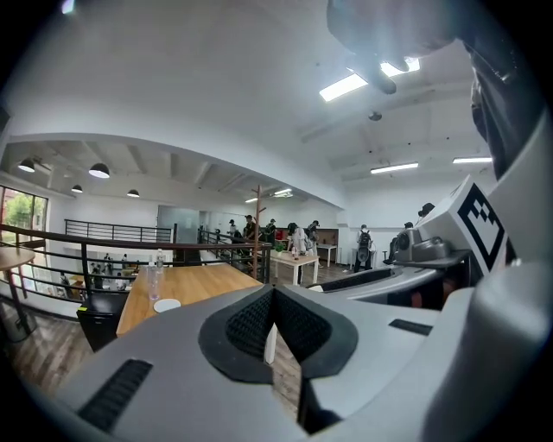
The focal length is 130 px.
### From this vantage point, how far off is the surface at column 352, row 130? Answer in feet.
7.5

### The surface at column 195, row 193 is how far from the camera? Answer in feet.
19.6

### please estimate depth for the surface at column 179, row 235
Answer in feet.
19.7

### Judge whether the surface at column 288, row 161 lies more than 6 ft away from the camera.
Yes

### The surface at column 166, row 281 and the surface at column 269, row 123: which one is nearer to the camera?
surface at column 166, row 281

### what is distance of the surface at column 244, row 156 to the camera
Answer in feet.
5.9

